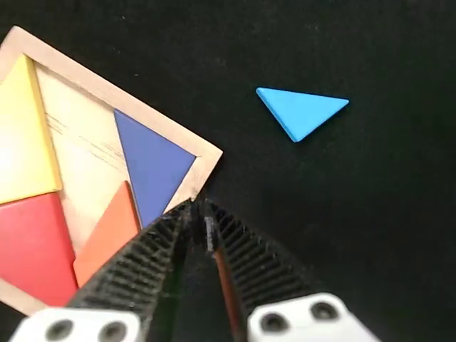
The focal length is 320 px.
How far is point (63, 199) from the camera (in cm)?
16.2
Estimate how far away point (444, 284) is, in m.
0.174
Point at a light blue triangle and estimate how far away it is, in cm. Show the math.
Location: (303, 111)
Edge pixels: (296, 142), (302, 93)
Size in pixels = sqrt((302 - 296)^2 + (142 - 93)^2) = 49 px
Real size: about 2.5 cm
Distance = focal length * real size / size in pixels = 320 * 2.5 / 49 = 16.3 cm
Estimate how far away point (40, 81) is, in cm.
16.0
